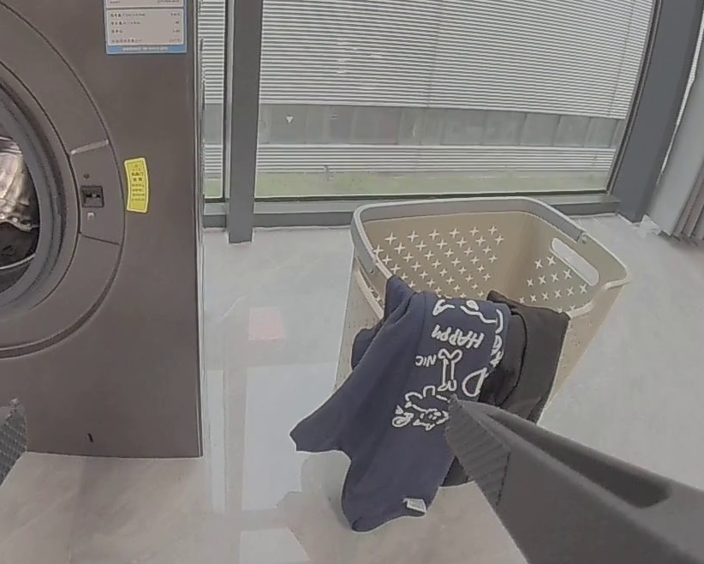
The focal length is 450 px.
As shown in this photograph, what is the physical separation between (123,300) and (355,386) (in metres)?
0.284

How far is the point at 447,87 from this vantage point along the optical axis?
4.103 feet

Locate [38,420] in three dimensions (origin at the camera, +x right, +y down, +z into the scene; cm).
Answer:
(-42.0, 21.7, 52.3)

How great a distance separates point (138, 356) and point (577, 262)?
0.666 meters

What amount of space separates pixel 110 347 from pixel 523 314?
1.590 ft

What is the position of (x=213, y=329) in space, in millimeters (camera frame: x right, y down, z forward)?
(-280, 104, 898)

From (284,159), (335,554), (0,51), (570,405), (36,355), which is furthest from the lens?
(284,159)

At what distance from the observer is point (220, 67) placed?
944mm

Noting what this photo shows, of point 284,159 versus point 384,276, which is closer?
point 384,276

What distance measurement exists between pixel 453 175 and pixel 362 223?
88.7 centimetres

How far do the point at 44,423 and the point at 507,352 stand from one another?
0.610 meters

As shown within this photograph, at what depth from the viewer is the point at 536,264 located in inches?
31.49

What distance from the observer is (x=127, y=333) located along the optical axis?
0.461m

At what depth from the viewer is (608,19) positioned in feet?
4.219

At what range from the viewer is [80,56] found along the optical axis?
10.85 inches

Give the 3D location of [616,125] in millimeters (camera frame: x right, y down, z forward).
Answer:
(1032, -534, 1569)

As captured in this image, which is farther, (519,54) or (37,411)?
(519,54)

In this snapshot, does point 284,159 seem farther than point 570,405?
Yes

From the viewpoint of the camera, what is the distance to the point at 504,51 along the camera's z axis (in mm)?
1239

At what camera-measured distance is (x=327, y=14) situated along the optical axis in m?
1.009

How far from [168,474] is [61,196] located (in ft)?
1.547

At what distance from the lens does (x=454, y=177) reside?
4.813ft

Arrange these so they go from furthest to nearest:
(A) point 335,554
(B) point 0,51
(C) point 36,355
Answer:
1. (A) point 335,554
2. (C) point 36,355
3. (B) point 0,51
